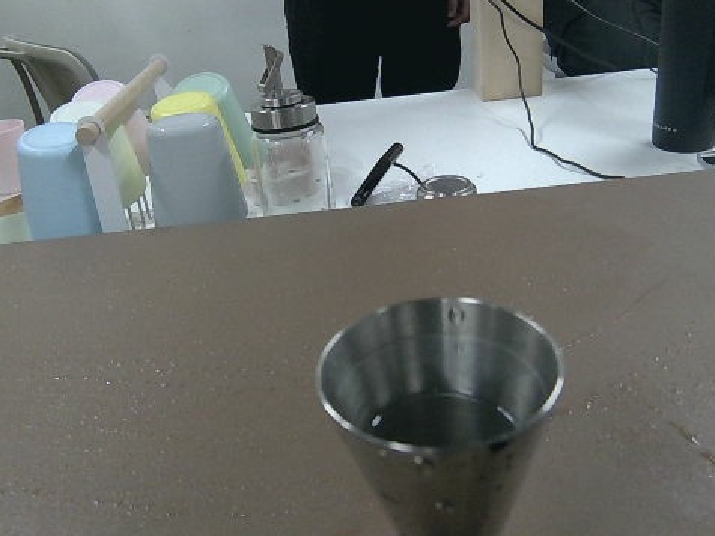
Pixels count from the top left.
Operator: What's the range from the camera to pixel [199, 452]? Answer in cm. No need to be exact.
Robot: 29 cm
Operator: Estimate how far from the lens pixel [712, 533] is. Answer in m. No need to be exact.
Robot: 0.23 m
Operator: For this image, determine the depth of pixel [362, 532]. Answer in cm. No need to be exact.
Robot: 25 cm
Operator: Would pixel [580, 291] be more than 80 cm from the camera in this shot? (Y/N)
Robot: N
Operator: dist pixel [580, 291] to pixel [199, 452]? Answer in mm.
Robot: 208 mm
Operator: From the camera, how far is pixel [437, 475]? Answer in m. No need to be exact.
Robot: 0.12 m
